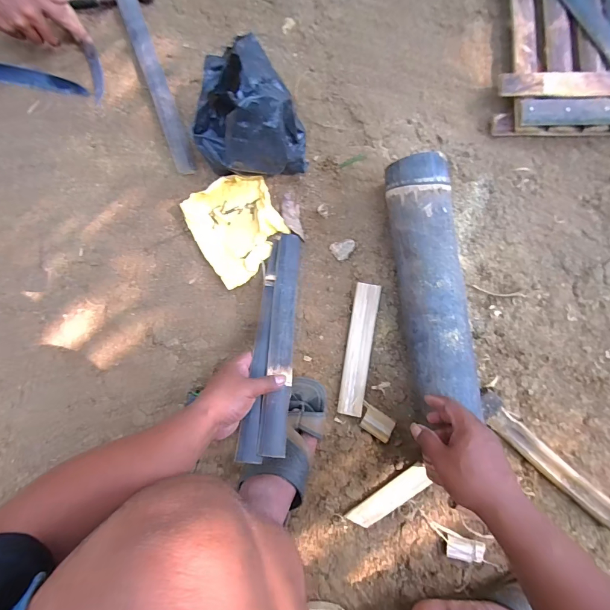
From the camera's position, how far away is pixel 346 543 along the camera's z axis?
21.78 inches

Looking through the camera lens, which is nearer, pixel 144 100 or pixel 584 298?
pixel 584 298

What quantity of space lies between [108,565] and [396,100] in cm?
68.4

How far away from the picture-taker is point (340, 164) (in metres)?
0.599

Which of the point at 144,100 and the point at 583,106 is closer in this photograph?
the point at 583,106

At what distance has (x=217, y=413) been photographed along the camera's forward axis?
0.419 metres

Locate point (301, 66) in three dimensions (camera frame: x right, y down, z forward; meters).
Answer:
(-0.007, -0.424, 0.614)

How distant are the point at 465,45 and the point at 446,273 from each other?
1.413ft

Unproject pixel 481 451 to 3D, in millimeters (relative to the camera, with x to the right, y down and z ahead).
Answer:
(190, 157, 370)

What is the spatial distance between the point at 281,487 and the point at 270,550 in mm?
318

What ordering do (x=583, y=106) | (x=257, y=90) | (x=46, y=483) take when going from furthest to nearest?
(x=583, y=106) → (x=257, y=90) → (x=46, y=483)

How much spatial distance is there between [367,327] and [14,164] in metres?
0.723

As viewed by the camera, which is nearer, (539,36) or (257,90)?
(257,90)

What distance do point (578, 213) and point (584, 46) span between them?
26.8 centimetres

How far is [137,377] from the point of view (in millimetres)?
602

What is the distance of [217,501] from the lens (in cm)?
18.9

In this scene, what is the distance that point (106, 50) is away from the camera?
0.638 m

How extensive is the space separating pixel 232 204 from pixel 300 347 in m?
0.278

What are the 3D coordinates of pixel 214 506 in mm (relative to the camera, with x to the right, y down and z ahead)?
(-48, 107, 184)

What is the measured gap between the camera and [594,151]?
1.886 ft

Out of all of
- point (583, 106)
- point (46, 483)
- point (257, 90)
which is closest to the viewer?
point (46, 483)

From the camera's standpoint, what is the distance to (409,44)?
0.600 meters

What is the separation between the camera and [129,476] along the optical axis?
0.295m
